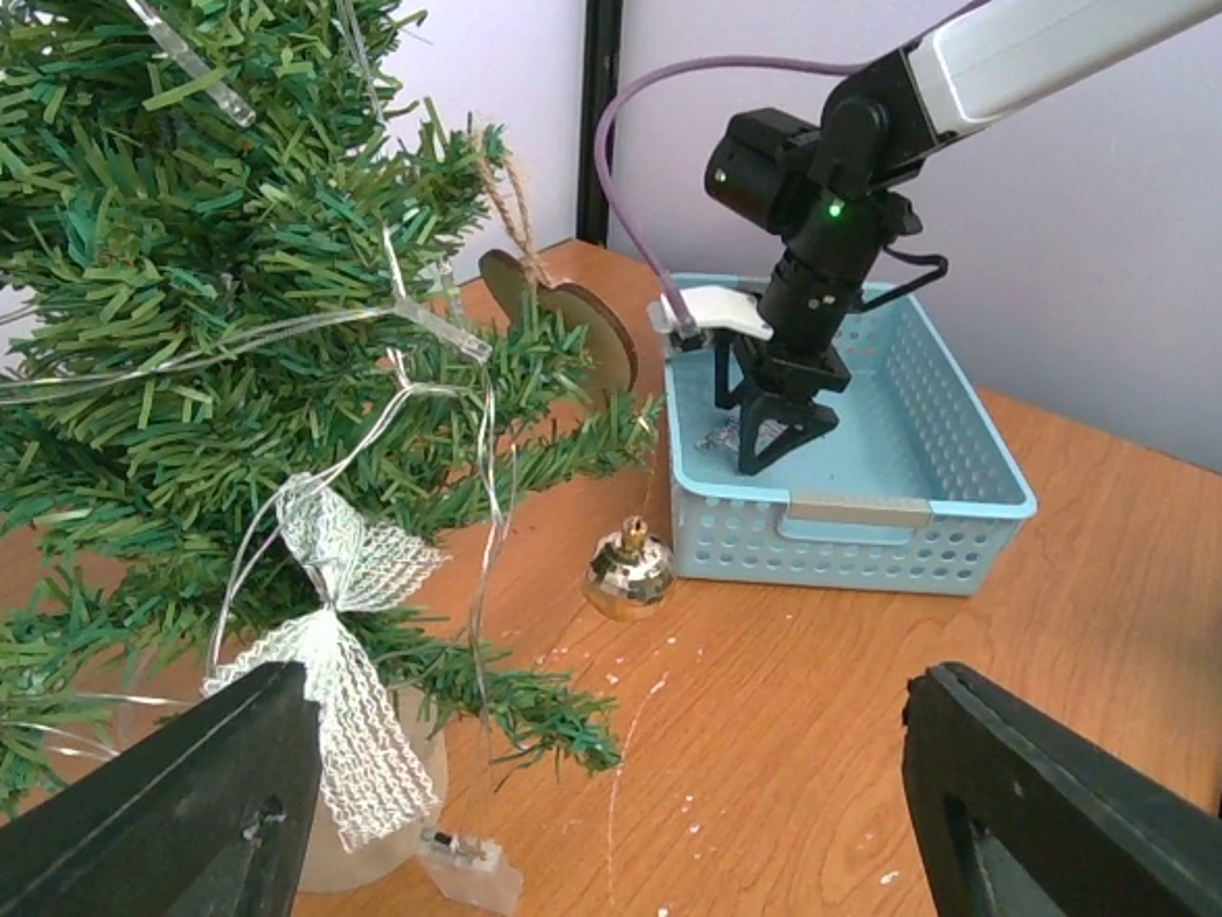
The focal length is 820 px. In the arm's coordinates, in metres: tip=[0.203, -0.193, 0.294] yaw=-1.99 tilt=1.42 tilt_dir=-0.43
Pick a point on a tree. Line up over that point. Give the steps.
Tree: at (90, 152)
Where the gripper would land: below the picture
Offset right in the picture ≈ -0.125 m
Offset up in the picture ≈ 0.133 m
Picture right, in the arm's axes = (cos(yaw), sin(yaw)) = (cos(-1.99), sin(-1.99)) = (-0.407, -0.913)
Picture up, in the arm's axes = (-sin(yaw), cos(yaw)) = (0.913, -0.407)
Move = offset right · picture right + offset up · picture up = -0.125 · (-0.407, -0.913) + 0.133 · (0.913, -0.407) = (0.172, 0.060) m
Goal = tip + move = (0.203, -0.193) + (0.172, 0.060) = (0.375, -0.133) m
Distance to move = √(0.172² + 0.060²) = 0.182 m
Lined up already (within 0.02 m)? 0.182 ≥ 0.02, so no
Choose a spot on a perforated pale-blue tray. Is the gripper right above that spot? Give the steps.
Perforated pale-blue tray: at (925, 527)
Where the gripper would land: below the picture
Offset right in the picture ≈ 0.193 m
Offset up in the picture ≈ 0.293 m
Picture right, in the arm's axes = (cos(yaw), sin(yaw)) = (cos(-1.99), sin(-1.99)) = (-0.407, -0.913)
Picture up, in the arm's axes = (-sin(yaw), cos(yaw)) = (0.913, -0.407)
Move = offset right · picture right + offset up · picture up = 0.193 · (-0.407, -0.913) + 0.293 · (0.913, -0.407) = (0.189, -0.295) m
Goal = tip + move = (0.203, -0.193) + (0.189, -0.295) = (0.392, -0.488) m
Distance to move = √(0.189² + (-0.295)²) = 0.350 m
Lined up (within 0.02 m)? 0.350 ≥ 0.02, so no
